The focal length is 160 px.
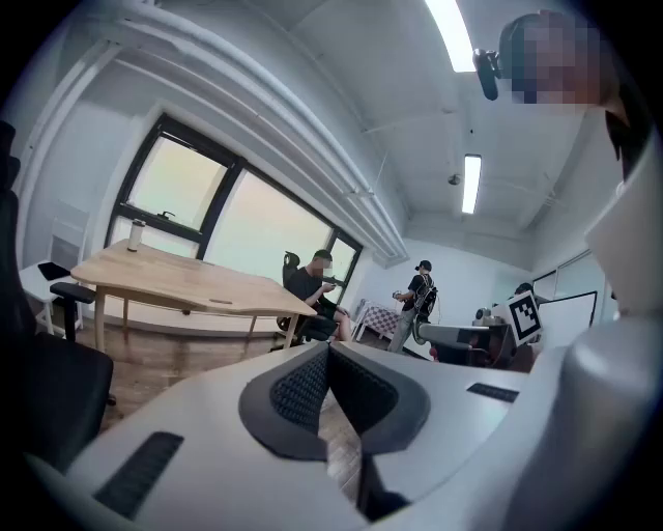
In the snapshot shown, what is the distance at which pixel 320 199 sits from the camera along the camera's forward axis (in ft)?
5.484

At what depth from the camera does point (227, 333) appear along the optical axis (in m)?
1.373

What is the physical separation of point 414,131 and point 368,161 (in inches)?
29.54

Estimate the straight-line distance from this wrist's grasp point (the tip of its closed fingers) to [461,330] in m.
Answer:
0.170

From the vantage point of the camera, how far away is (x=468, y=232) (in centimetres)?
256.5

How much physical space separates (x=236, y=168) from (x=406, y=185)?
283.8 centimetres

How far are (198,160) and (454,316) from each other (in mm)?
4312

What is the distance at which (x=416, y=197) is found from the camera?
9.289ft

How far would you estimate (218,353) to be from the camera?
1.107 m

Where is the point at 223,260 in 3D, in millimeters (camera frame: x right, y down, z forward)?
(-1101, -48, 1462)

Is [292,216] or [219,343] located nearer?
[219,343]

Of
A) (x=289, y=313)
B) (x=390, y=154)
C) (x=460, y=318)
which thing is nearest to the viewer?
(x=289, y=313)

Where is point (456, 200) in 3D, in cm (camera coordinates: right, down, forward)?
(236.0, -119.1, 226.4)

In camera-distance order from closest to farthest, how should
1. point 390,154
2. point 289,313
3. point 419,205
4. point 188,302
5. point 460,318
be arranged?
1. point 188,302
2. point 289,313
3. point 390,154
4. point 460,318
5. point 419,205

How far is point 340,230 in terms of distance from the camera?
98.99 inches

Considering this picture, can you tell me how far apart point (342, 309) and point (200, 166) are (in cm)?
198.2

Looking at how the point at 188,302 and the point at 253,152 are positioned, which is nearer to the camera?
the point at 188,302

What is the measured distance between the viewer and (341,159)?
1.104m

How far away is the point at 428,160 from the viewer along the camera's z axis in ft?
5.873

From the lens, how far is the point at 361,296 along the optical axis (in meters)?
3.191

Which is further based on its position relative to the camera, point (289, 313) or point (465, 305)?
point (465, 305)

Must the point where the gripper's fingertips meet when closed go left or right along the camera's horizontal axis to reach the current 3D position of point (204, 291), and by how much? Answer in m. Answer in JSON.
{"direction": "left", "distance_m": 0.634}

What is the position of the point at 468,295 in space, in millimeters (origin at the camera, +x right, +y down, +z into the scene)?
(2694, 568, 2356)

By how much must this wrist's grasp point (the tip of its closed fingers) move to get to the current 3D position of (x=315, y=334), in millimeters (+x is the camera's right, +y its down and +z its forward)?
(-128, 614, 1316)

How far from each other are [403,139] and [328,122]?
42.41 inches

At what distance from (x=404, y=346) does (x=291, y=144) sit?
12.164 feet

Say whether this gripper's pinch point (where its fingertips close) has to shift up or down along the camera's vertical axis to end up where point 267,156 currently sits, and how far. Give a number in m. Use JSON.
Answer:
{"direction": "up", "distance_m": 0.980}
